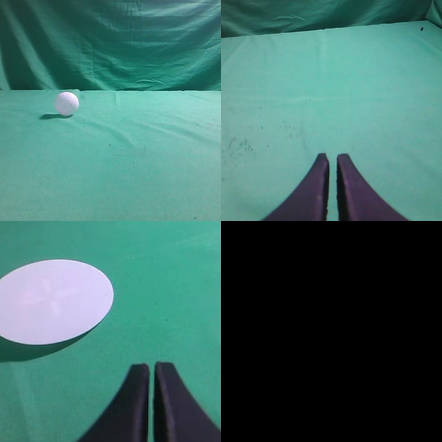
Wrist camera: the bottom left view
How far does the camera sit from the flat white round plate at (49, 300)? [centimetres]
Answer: roughly 34.8 centimetres
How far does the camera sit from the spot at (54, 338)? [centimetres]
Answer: roughly 31.5 centimetres
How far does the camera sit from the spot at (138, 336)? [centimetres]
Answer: roughly 30.5 centimetres
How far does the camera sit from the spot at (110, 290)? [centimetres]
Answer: roughly 35.0 centimetres
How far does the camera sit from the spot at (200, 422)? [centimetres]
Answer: roughly 8.3 centimetres
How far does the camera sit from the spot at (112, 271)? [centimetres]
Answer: roughly 37.6 centimetres
